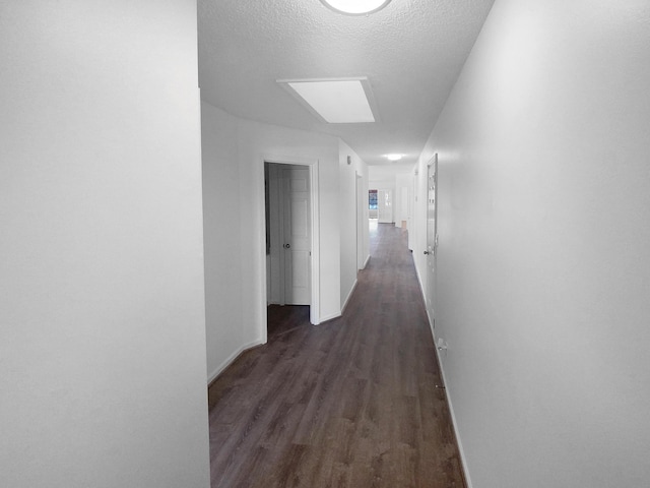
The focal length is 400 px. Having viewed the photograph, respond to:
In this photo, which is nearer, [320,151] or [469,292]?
[469,292]

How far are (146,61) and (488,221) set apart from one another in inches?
59.3

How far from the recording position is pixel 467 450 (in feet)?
7.52

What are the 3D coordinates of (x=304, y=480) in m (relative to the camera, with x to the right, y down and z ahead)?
(-0.12, 1.32, 2.26)

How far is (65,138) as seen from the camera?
833 millimetres

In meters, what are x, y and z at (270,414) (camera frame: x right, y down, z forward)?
(-0.40, 1.25, 2.98)

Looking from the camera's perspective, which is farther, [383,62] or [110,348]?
[383,62]

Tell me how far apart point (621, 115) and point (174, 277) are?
1172 millimetres

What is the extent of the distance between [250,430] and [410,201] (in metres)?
9.34

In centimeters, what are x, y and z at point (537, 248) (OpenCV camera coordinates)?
(63, 1, 121)

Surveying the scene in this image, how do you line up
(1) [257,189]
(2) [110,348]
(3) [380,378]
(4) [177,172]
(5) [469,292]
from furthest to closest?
(1) [257,189] > (3) [380,378] > (5) [469,292] > (4) [177,172] > (2) [110,348]

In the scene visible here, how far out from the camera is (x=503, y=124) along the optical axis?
5.22 ft

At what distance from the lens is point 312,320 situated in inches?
200

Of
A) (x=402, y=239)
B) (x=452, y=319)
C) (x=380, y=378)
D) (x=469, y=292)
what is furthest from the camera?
(x=402, y=239)

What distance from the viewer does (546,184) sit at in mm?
1137

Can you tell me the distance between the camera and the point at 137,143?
3.45ft

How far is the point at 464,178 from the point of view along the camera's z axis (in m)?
2.49

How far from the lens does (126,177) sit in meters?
1.01

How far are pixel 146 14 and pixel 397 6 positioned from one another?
1.13m

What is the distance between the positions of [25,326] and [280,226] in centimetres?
503

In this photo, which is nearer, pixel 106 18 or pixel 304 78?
pixel 106 18

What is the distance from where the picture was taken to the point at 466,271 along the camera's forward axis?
2406mm

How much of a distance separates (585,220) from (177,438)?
1277 mm
